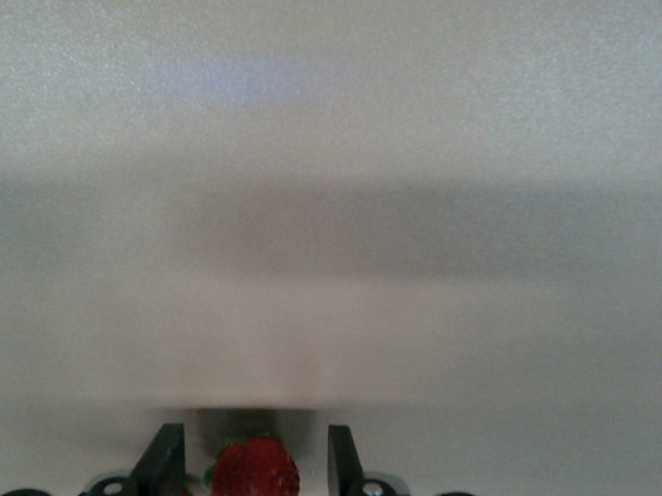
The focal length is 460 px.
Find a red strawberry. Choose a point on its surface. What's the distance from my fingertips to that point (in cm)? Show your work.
Where the fingertips would meet: pixel (258, 449), depth ≈ 16.4 cm
Red strawberry: pixel (255, 475), depth ≈ 15.0 cm
Ahead = object depth - fingertip depth = 15.0 - 16.4 = -1.4 cm
Right of the fingertips ≈ 0.0 cm
Down from the fingertips ≈ 0.3 cm
Total distance = √(ahead² + right² + down²) = √((-1.4)² + 0.0² + 0.3²) = 1.4 cm
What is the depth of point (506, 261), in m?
0.15
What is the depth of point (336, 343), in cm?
15.8
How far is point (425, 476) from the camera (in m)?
0.17
